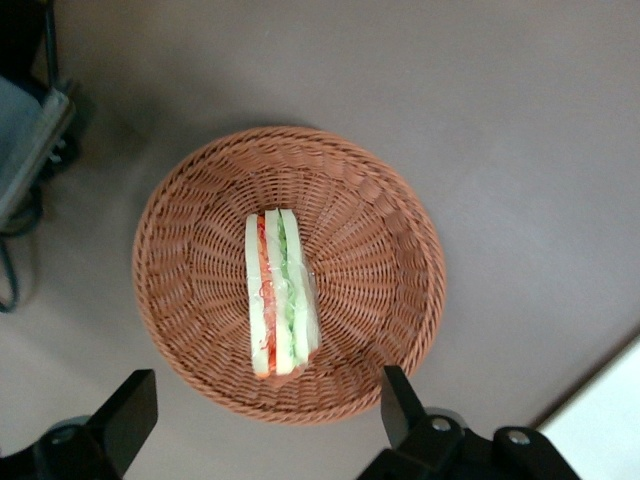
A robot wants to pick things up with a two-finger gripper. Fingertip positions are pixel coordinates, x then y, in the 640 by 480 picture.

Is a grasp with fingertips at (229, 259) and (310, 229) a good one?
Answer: No

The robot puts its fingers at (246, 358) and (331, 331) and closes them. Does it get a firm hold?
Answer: Yes

